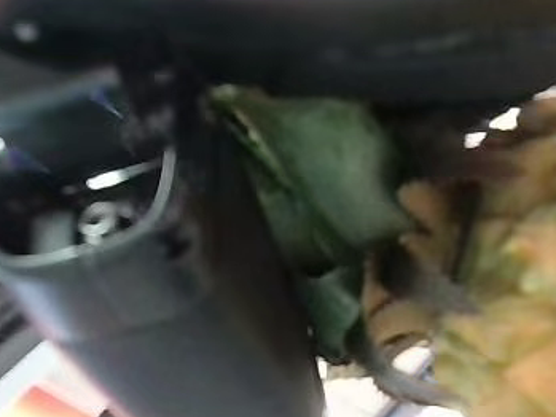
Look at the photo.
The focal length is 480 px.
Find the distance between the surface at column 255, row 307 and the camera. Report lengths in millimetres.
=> Roughly 65 mm
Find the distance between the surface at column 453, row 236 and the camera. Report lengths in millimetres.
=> Roughly 74 mm
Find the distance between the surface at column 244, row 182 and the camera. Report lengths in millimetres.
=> Roughly 64 mm
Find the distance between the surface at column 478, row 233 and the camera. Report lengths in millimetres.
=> Roughly 73 mm
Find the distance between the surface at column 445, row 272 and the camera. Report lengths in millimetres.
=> Roughly 75 mm
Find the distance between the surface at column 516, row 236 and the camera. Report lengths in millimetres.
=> Roughly 67 mm
